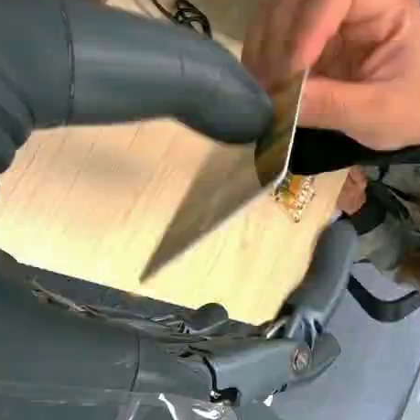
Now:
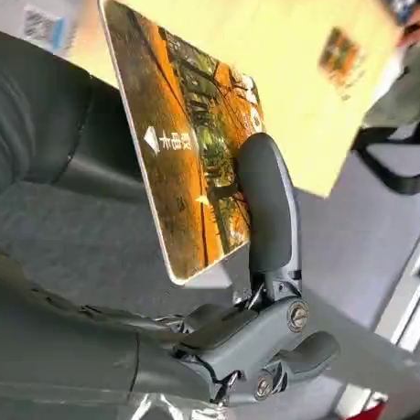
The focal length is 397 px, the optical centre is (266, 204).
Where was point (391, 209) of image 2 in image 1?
[386, 333]
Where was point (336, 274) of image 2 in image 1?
[330, 406]
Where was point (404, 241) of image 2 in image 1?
[406, 365]
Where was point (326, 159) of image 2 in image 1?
[277, 289]
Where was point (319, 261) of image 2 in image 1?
[310, 391]
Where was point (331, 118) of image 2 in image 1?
[280, 243]
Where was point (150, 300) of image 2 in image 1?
out of view
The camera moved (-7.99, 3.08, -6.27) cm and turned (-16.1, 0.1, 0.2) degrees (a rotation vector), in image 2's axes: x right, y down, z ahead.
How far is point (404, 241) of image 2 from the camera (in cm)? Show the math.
Match in image 1: (406, 365)
Lens distortion: small
With the camera's turn undone = (406, 365) rotated by (16.1, -0.1, -0.2) degrees = (396, 245)
Shift in x = 396 − 404 = -8 px, too small to triangulate
Depth by eye ≈ 297.4 cm
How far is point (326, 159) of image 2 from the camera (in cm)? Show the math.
Match in image 1: (277, 289)
Lens distortion: small
With the camera's turn undone = (277, 289) rotated by (16.1, -0.1, -0.2) degrees = (276, 176)
Shift in x = 276 − 326 = -50 px
Pixels from centre = 276 − 266 = 10 px
Depth = (focal length × move right − pixels from centre × move ahead) ÷ shift = (397 × (-7.99) − 10 × (-6.27)) ÷ (-50) = (-3172.03 − (-62.7)) ÷ (-50) = -3109.33 ÷ (-50) = 62.2 cm
